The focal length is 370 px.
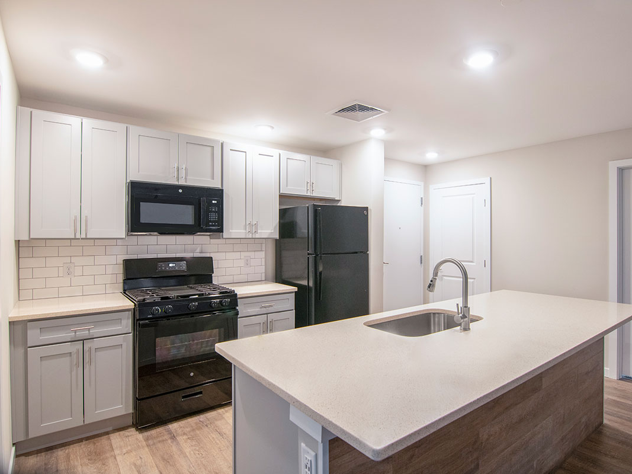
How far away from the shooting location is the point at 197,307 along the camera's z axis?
283 cm

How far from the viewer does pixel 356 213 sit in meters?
3.67

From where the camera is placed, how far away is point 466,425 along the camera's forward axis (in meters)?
1.51

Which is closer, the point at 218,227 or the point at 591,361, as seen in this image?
the point at 591,361

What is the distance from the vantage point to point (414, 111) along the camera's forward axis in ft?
9.54

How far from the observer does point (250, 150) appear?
349 cm

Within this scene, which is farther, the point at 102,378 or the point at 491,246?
the point at 491,246

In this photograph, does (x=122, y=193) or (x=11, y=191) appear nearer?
(x=11, y=191)

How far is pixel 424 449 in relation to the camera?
1.34 metres

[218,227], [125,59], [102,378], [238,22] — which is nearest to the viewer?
[238,22]

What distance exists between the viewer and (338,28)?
177 cm

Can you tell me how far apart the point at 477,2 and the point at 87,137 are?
2638mm

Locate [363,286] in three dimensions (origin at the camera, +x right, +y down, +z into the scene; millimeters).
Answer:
(484, 501, 3706)

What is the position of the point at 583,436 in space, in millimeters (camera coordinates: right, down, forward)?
(1766, 1317, 2353)

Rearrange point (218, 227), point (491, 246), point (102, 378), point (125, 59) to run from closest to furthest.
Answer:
1. point (125, 59)
2. point (102, 378)
3. point (218, 227)
4. point (491, 246)

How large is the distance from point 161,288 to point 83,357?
825mm

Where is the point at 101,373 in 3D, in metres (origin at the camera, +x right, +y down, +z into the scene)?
(-1.45, 0.93, 2.55)

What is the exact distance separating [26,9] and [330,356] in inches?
79.0

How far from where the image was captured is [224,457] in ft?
7.49

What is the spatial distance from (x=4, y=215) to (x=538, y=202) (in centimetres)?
452

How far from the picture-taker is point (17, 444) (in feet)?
7.74

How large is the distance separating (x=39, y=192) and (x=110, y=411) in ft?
5.15

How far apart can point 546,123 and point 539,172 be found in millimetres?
903
